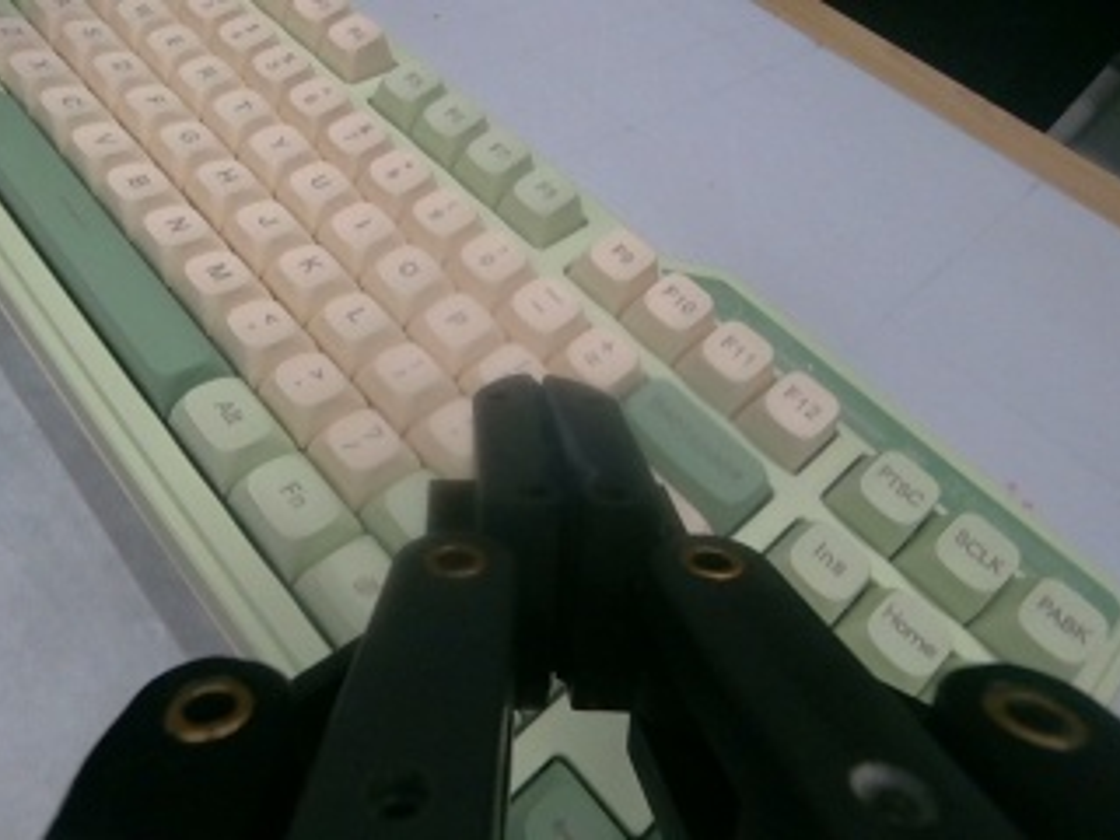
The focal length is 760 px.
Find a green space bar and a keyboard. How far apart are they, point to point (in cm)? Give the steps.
Green space bar: pixel (148, 330), depth ≈ 16.5 cm
Keyboard: pixel (278, 246), depth ≈ 18.6 cm
Gap in the image plane ≈ 3.2 cm
Depth gap = 18.6 - 16.5 = 2.1 cm
Distance = √(gap in the image plane² + depth gap²) = √(3.2² + 2.1²) = 3.8 cm
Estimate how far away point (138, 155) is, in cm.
19.7
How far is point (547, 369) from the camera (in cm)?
18.0
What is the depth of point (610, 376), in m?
0.173
